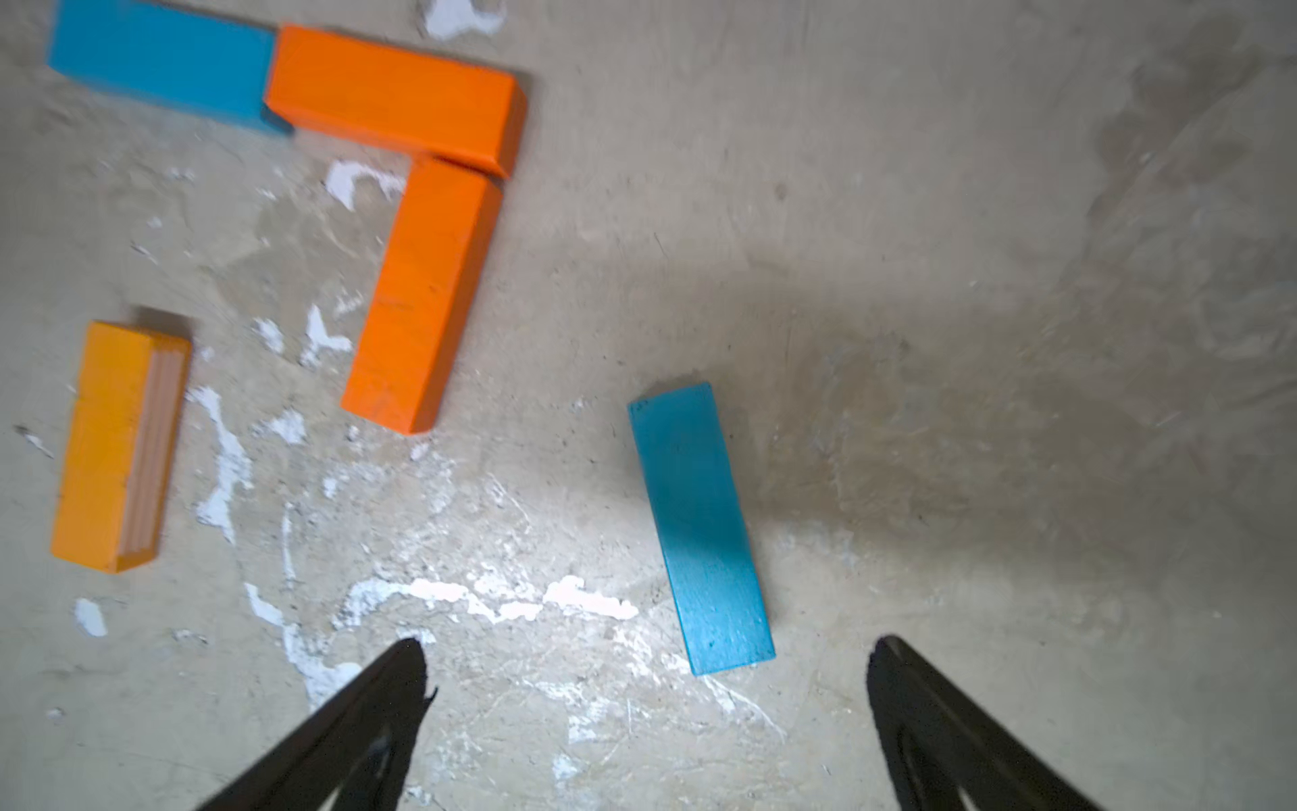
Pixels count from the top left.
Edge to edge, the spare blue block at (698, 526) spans 2.9 centimetres.
